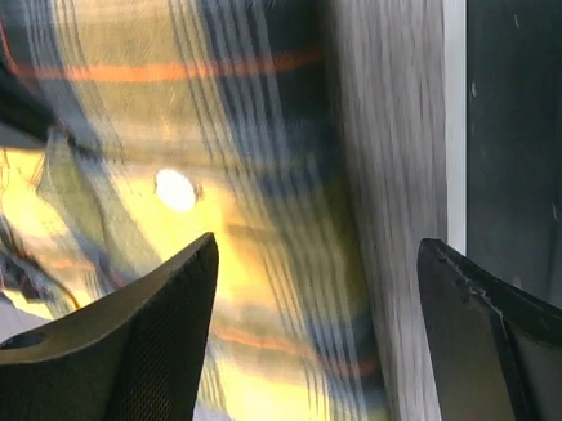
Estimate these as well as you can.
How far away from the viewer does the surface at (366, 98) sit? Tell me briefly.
Maybe 5.7 inches.
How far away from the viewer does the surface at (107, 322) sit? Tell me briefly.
Maybe 3.5 inches.
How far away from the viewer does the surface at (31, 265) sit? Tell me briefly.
Maybe 11.7 inches.
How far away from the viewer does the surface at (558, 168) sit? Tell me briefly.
Maybe 4.7 inches.
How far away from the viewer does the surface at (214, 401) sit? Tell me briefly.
Maybe 10.1 inches.
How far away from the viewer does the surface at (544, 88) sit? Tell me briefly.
Maybe 4.4 inches.
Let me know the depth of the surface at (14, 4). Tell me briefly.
Its depth is about 7.2 inches.
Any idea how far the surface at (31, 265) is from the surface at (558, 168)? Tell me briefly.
That's roughly 10.8 inches.
